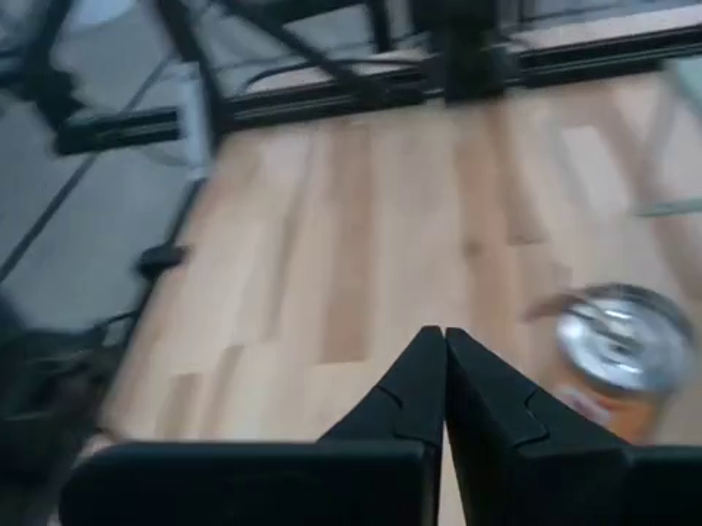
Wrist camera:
(1) The spot at (353, 165) is how far from the camera? Use meters.
Solution: 0.595 m
(2) which one closer to camera, the spot at (546, 65) or the tin at (620, 348)?
Solution: The tin at (620, 348)
(3) What's the z-distance of the spot at (487, 238) from the camera? Use meters.
Solution: 0.460 m
(4) Depth estimate for the spot at (499, 401), please. Use meters.
Solution: 0.067 m
(5) how about the spot at (430, 224), is it farther than 0.23 m from the camera
True or false?
Solution: True
(6) Please determine how far apart the spot at (467, 354) and the tin at (620, 348) are. Use meters.
Solution: 0.219 m
(7) Need to know if the spot at (382, 146) is further from the camera than the spot at (467, 354). True or false?
Solution: True
